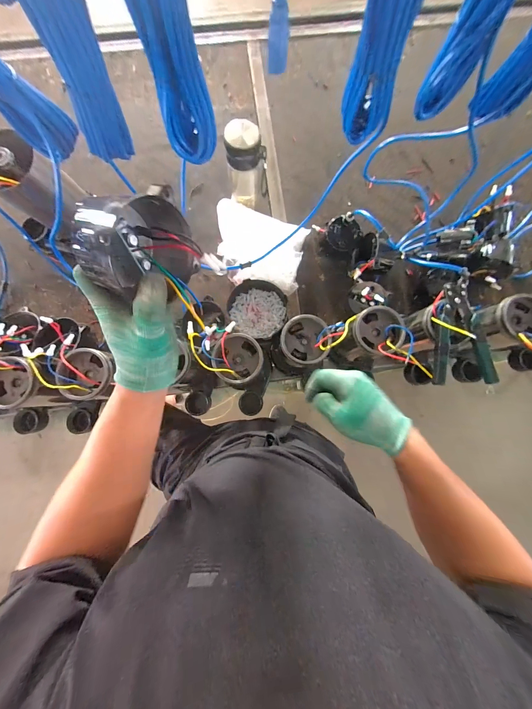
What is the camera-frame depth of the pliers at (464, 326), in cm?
45.7
